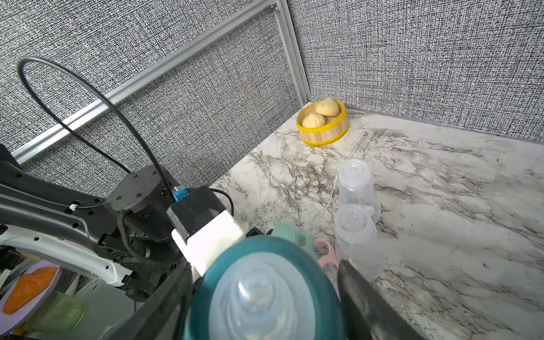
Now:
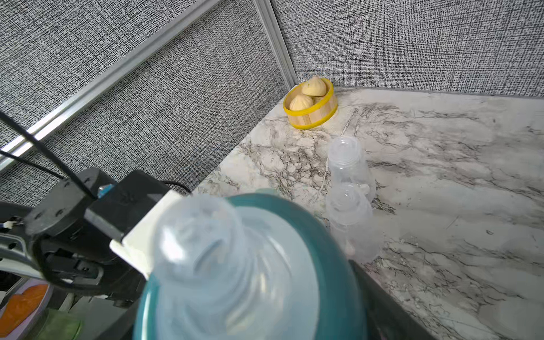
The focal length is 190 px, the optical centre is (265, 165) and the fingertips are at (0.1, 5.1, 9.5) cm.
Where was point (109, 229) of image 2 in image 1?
[180, 228]
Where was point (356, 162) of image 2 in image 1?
[365, 186]
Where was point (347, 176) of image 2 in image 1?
[355, 197]
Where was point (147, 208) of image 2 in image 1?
[207, 219]
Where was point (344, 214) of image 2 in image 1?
[351, 233]
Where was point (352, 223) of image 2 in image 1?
[358, 242]
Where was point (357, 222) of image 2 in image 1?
[362, 242]
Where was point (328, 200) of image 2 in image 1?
[336, 218]
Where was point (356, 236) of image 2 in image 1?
[360, 255]
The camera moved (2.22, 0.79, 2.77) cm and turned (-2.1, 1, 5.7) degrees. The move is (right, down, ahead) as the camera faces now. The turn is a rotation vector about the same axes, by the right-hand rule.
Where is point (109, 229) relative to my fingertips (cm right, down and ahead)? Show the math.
In image 1: (180, 228)
Lens distortion: small
Corrected for the turn = (180, 228) rotated by (2.1, -1, -5.7) degrees = (183, 229)
Disparity in x = 183 − 109 = 74 px
Pixels from centre = 183 − 265 = -82 px
Depth = (focal length × move right − pixels from centre × move ahead) ÷ disparity = (190 × 2.22 − (-82) × 2.77) ÷ 74 = (421.8 − (-227.14)) ÷ 74 = 648.94 ÷ 74 = 8.8 cm
Right of the camera ≈ -7.2 cm
Down from the camera ≈ 2.8 cm
From the fingertips = (right, down, depth) − fingertips = (-7.2, 2.8, 8.8) − (0.1, 5.1, 9.5) = (-7.3, -2.3, -0.7) cm
Between the fingers? no
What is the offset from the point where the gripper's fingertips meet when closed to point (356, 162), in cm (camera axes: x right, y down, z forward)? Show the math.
In image 1: (365, 186)
Lens distortion: small
Corrected for the turn = (365, 186) rotated by (2.1, -1, -5.7) degrees = (362, 169)
Disparity in y = 169 − 162 = 7 px, too small to triangulate
Estimated depth ≈ 29.5 cm
Right of the camera ≈ 14.2 cm
Down from the camera ≈ -0.3 cm
From the fingertips = (right, down, depth) − fingertips = (14.2, -0.3, 29.5) − (0.1, 5.1, 9.5) = (14.1, -5.4, 20.0) cm
Between the fingers? no
